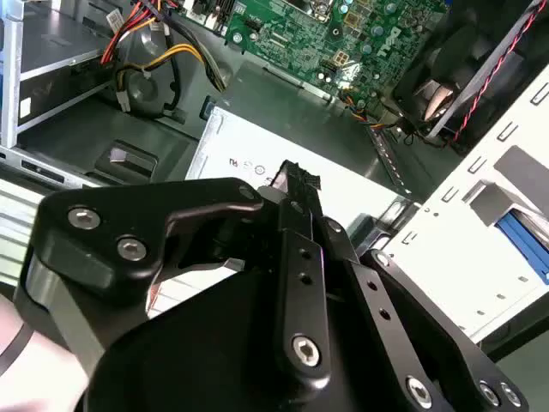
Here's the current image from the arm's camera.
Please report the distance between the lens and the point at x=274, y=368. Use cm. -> 6.1 centimetres
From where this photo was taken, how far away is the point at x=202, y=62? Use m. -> 0.298 metres
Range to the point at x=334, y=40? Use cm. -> 29.8 centimetres
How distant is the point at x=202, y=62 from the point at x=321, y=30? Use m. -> 0.107 metres
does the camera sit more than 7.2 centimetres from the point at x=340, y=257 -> yes
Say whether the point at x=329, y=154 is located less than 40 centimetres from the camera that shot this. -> yes
